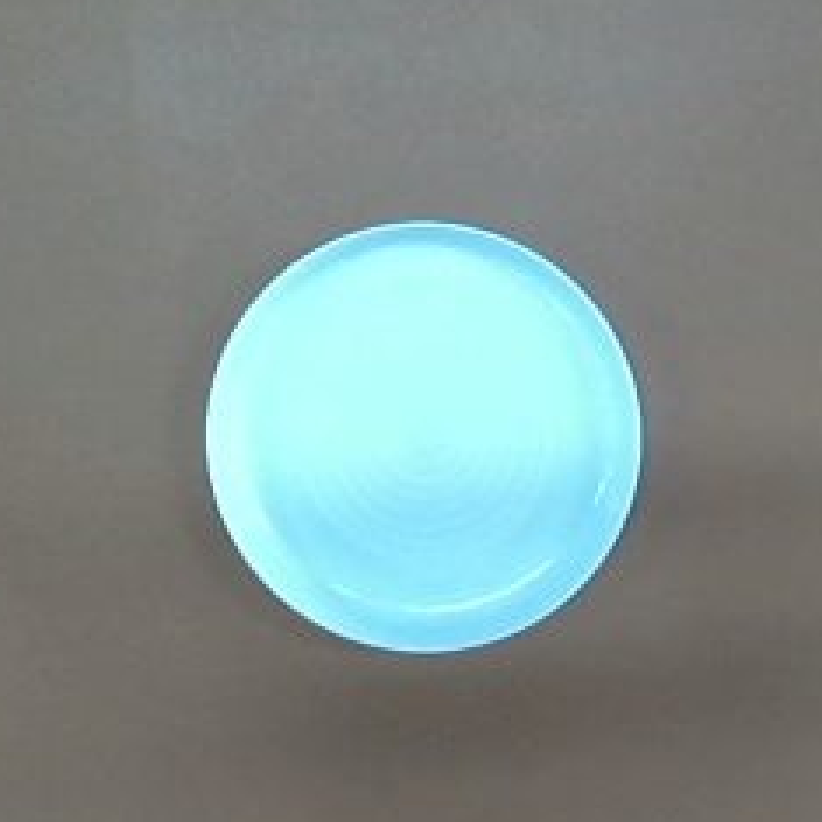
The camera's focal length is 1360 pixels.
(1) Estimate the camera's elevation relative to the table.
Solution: 23.1 in
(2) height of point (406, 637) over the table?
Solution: 0.6 in
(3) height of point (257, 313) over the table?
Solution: 0.7 in
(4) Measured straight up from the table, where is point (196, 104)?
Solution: 0.0 in
